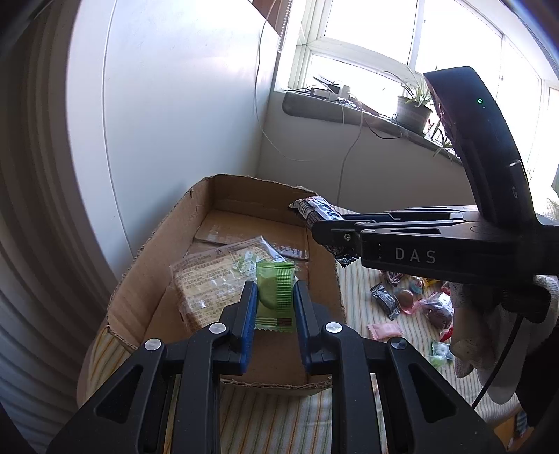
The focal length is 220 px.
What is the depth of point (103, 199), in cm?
13.8
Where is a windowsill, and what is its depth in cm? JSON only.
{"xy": [296, 104], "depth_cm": 60.4}
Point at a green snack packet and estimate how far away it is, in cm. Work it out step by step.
Position in the image: (274, 276)
Endpoints: (274, 330), (275, 261)
Size in the image = √((275 - 274)² + (330 - 261)²) = 69 px
Physical size ≈ 4.3 cm
Depth = focal length × physical size / size in the image = 220 × 4.3 / 69 = 13.7 cm
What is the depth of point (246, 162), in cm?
58.9
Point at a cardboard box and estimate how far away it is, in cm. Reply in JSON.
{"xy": [224, 209], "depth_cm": 32.8}
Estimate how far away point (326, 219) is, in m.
0.167
